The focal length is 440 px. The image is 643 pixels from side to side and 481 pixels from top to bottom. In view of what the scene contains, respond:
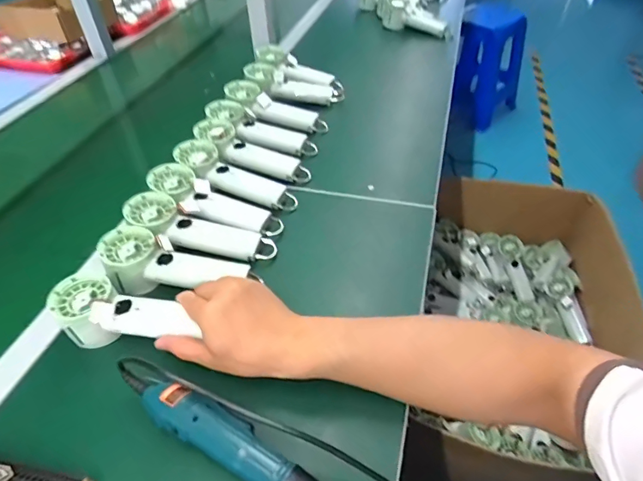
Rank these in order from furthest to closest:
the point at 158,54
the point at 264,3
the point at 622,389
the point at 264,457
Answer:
the point at 158,54
the point at 264,3
the point at 264,457
the point at 622,389

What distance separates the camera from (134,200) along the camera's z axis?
57.2cm

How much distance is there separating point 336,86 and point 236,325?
65.5 cm

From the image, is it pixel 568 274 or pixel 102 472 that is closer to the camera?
pixel 102 472

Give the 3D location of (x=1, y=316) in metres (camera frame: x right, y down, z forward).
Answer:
(-0.476, 0.113, 0.647)

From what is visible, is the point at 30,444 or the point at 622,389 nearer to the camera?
the point at 622,389

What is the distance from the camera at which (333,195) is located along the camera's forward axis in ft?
2.190

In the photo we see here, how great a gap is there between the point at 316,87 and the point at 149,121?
24.52 inches

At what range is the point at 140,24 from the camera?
127.8 cm

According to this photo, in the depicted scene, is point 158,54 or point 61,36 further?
point 158,54

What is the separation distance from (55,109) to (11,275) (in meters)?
0.618

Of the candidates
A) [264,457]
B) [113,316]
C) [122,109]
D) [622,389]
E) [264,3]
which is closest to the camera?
[622,389]

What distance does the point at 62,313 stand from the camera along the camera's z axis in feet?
1.510

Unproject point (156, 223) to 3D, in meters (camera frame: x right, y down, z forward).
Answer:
(-0.216, -0.022, 0.569)

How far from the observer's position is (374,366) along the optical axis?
38.2cm

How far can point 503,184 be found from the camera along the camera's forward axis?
4.009 feet

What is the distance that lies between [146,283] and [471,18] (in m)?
2.395

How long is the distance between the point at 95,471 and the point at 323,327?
9.26 inches

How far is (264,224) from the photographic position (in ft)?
1.963

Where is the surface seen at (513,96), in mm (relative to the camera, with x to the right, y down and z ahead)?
(1105, -829, 2503)

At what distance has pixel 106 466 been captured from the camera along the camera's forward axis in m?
0.384

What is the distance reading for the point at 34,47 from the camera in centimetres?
109.7

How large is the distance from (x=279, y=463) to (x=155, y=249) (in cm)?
29.4
